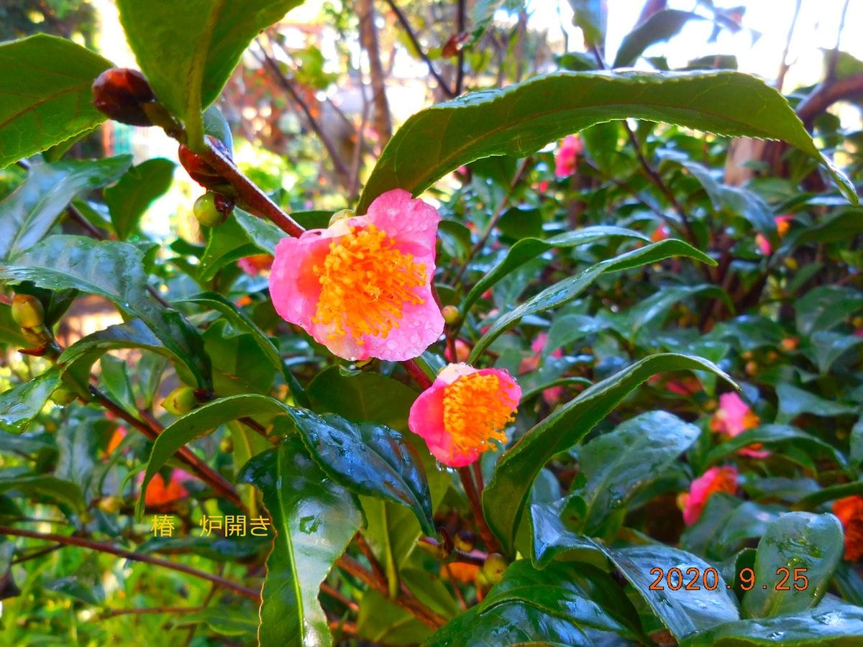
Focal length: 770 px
Input: How far is the yellow stamen cluster at x=366, y=285 located from the flower bud at x=122, y=95?
A: 107 millimetres
B: 67 millimetres
Output: B
Input: The flower bud at x=122, y=95 is how far from the camera?
A: 145 millimetres
B: 68 millimetres
Output: A
Input: Which is the more distant of the pink camellia flower at x=364, y=280 and the green leaf at x=574, y=113?
A: the pink camellia flower
B: the green leaf
Output: A
Input: Could you estimate how far the yellow stamen cluster at x=366, y=285 is from the camera?
A: 357 millimetres
B: 185 millimetres
Output: B
Input: Depth check: which is nearer the camera, the spot at x=122, y=285 or the spot at x=181, y=51?
A: the spot at x=181, y=51
B: the spot at x=122, y=285
Output: A
Input: How far from the camera would you say the spot at x=285, y=528 is?
A: 149 millimetres
B: 71 millimetres
Output: A
Input: From this vantage point, how far off is the spot at x=724, y=117?
A: 291 millimetres
B: 153 millimetres
Output: B
Input: The pink camellia flower at x=364, y=280 to the green leaf at x=574, y=113, how far?
A: 30 millimetres
B: 131 millimetres
C: 63 millimetres
Output: C
